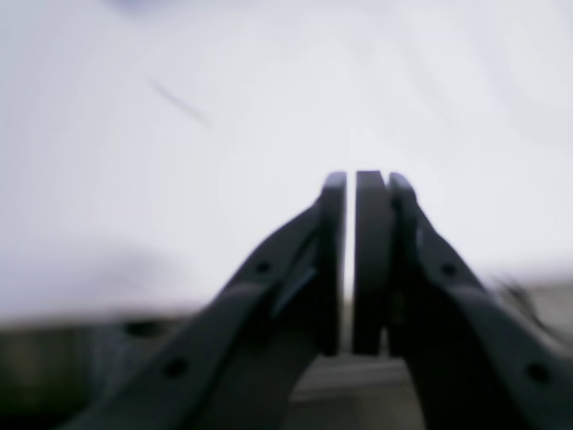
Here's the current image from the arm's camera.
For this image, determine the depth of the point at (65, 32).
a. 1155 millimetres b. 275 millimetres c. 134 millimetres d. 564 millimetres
b
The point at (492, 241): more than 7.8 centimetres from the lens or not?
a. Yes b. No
a
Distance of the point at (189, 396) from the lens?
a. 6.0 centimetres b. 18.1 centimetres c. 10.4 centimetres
a
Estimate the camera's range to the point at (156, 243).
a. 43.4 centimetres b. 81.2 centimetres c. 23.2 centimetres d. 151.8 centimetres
c
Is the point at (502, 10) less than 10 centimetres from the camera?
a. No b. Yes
a
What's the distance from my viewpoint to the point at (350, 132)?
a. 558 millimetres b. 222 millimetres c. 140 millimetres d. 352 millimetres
b
